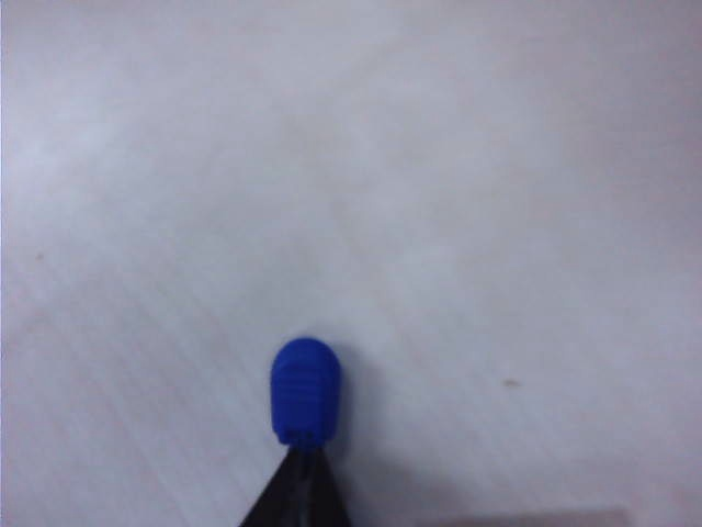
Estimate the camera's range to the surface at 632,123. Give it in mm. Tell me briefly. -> The distance between the lens and the surface at 632,123 is 92 millimeters.
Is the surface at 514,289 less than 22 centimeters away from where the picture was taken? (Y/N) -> Y.
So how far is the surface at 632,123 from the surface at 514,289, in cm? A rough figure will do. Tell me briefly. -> The straight-line distance between the surface at 632,123 and the surface at 514,289 is 4 centimeters.
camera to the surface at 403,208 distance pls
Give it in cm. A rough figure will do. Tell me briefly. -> The surface at 403,208 is at a depth of 10 centimeters.
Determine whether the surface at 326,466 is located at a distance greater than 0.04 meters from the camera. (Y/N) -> Y.
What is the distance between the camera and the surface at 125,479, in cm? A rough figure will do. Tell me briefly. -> The camera sees the surface at 125,479 at a depth of 12 centimeters.
